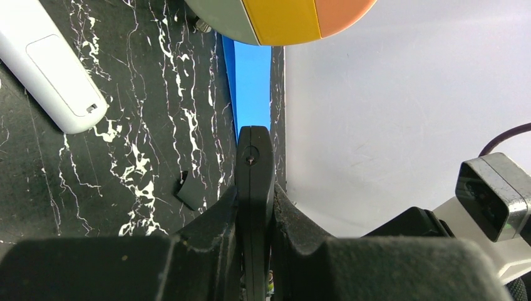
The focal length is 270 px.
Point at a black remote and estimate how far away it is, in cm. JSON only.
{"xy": [253, 182], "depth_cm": 8.7}
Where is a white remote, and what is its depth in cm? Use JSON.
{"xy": [50, 69], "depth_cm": 20.2}
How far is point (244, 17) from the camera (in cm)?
32.2
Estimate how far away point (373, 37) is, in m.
0.673
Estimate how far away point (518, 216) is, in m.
0.153
